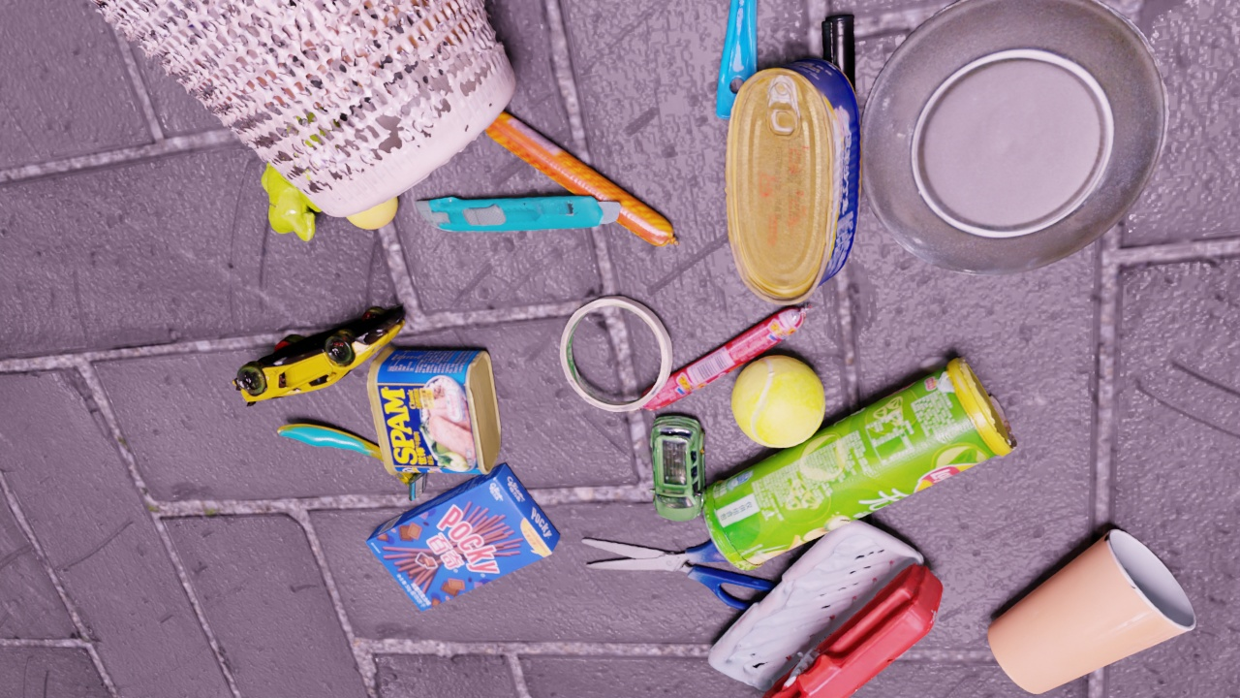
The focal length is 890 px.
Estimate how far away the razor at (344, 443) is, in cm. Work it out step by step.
Opposite edges: (279, 426), (418, 495)
Actual span parallel to the image plane ≈ 13.3 cm
Span in the image = √((418 - 279)² + (495 - 426)²) = 155 px
Distance from the camera = focal length · actual span / span in the image = 890 · 13.3 / 155 = 76.4 cm
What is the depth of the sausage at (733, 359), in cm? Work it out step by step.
Opposite edges: (643, 407), (809, 308)
Actual span parallel to the image plane ≈ 14.1 cm
Span in the image = √((809 - 643)² + (407 - 308)²) = 193 px
Distance from the camera = focal length · actual span / span in the image = 890 · 14.1 / 193 = 65.0 cm
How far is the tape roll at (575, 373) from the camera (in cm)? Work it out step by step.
Opposite edges: (617, 296), (617, 413)
Actual span parallel to the image plane ≈ 8.7 cm
Span in the image = 413 - 296 = 117 px
Distance from the camera = focal length · actual span / span in the image = 890 · 8.7 / 117 = 66.2 cm
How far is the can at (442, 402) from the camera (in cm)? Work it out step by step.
Opposite edges: (371, 410), (499, 410)
Actual span parallel to the image plane ≈ 10.1 cm
Span in the image = 499 - 371 = 128 px
Distance from the camera = focal length · actual span / span in the image = 890 · 10.1 / 128 = 70.2 cm
